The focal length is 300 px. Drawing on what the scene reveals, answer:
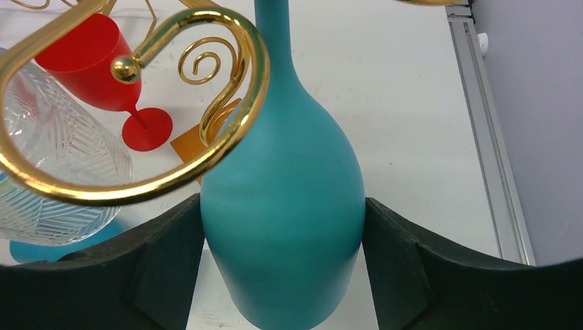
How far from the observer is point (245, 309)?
0.134 m

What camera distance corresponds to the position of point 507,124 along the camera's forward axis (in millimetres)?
478

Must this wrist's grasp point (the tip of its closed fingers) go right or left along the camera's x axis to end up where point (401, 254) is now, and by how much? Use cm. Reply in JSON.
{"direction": "right", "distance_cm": 3.8}

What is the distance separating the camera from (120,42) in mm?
299

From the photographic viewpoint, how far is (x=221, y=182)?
0.335 feet

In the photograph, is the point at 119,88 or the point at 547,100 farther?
the point at 547,100

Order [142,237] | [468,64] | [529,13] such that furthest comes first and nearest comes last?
[468,64] > [529,13] > [142,237]

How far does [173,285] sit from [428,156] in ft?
1.327

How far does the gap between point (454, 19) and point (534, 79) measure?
7.90 inches

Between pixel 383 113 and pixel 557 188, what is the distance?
0.797ft

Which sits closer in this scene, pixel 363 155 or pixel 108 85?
pixel 108 85

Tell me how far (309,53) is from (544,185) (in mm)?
393

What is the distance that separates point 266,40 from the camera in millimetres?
81

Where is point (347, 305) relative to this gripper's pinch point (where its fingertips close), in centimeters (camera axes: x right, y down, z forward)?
(7.1, 14.7, 19.8)

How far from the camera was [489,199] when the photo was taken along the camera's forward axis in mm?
406

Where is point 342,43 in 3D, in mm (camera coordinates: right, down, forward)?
(90, -208, 511)

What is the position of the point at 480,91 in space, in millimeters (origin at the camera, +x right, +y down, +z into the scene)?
(317, -121, 491)

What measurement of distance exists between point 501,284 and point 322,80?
1.493ft

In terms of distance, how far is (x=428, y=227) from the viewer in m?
0.384

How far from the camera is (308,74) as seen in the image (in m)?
0.484

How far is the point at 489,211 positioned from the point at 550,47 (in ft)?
0.798

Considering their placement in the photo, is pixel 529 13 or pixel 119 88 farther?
pixel 529 13

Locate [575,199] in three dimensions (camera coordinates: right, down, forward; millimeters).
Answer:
(348, 42, 359)

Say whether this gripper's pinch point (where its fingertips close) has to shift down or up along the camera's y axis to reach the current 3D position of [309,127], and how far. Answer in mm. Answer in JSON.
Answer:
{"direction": "up", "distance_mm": 30}

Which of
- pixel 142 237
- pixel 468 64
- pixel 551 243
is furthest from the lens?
pixel 468 64

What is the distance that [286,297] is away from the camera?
0.117m

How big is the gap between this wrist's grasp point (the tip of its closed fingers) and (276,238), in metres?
0.049
